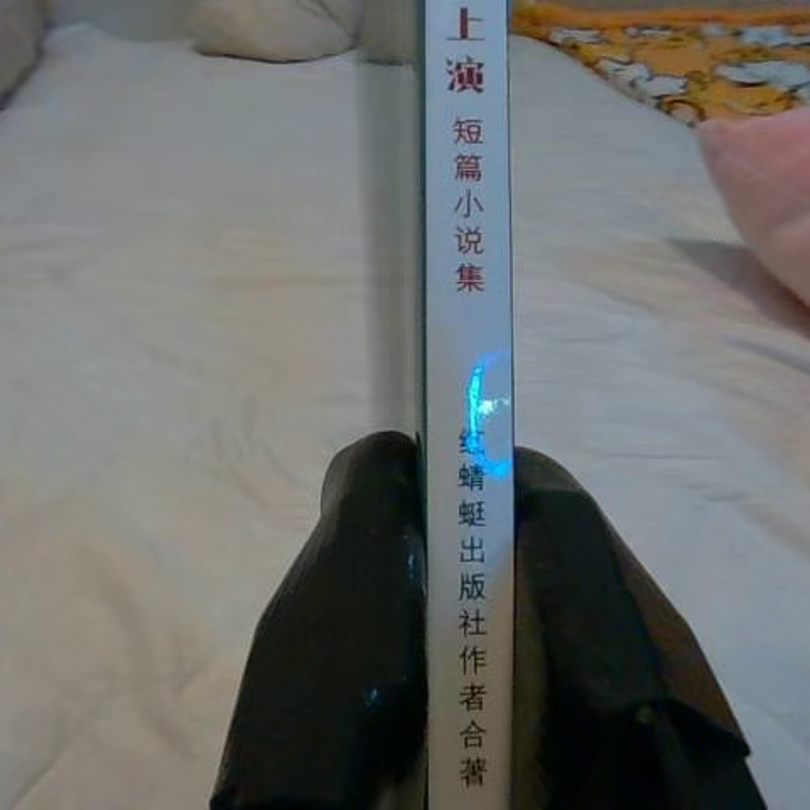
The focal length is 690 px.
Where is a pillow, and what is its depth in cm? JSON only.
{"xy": [252, 29], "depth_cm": 94.6}
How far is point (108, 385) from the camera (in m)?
0.39
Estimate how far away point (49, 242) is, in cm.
51.9
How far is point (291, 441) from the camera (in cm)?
35.4
